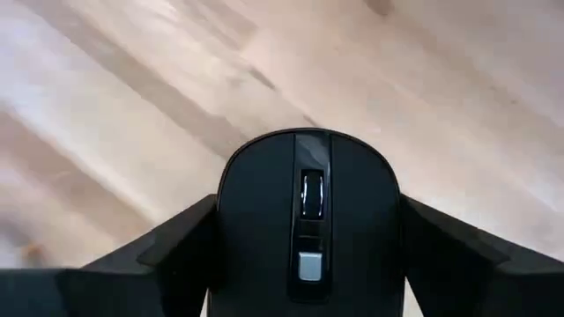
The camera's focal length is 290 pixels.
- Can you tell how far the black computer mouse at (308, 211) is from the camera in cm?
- It's roughly 9.4 centimetres from the lens.
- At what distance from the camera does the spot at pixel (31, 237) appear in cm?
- I'd estimate 21.6 centimetres.
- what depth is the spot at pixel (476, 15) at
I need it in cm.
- 17.8 centimetres or so.
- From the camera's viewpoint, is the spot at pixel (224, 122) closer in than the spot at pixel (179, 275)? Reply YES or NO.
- NO
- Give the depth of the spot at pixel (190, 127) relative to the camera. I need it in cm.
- Depth: 20.0 centimetres.
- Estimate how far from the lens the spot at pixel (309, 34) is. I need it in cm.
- Close to 19.0 centimetres.
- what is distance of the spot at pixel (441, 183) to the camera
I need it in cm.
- 18.3 centimetres from the camera.
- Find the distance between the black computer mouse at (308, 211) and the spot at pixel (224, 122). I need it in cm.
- Best guess: 12.1 centimetres.
